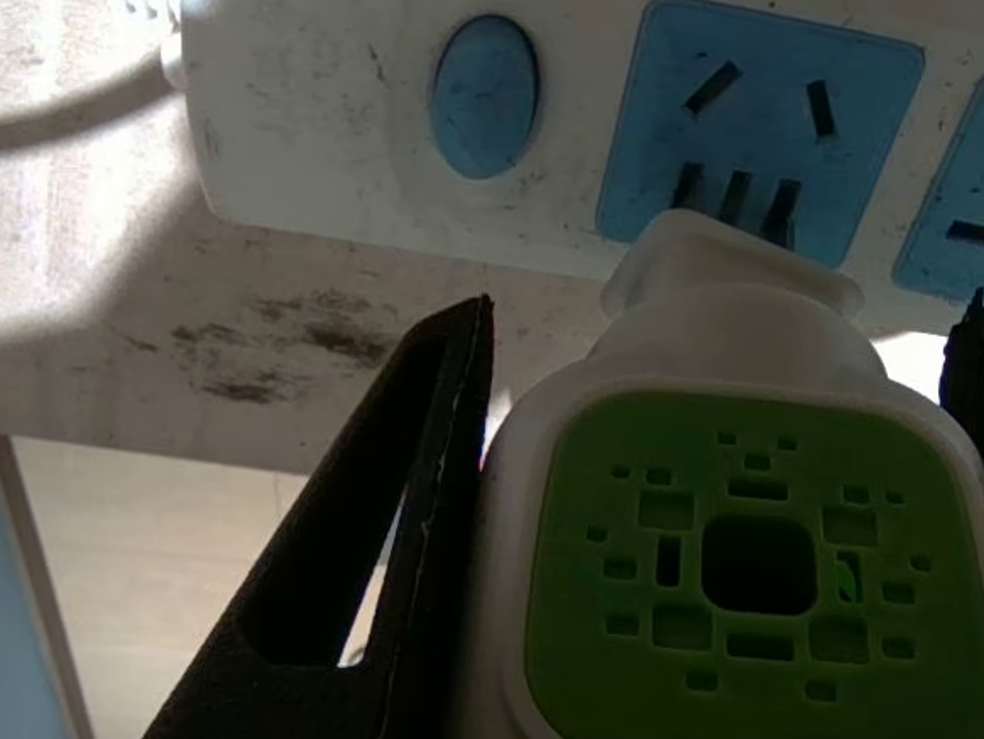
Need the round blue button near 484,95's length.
2.1 centimetres
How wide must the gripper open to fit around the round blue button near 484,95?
1.4 centimetres
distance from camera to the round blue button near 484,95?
13.9 centimetres
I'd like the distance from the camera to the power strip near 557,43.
13.7 centimetres
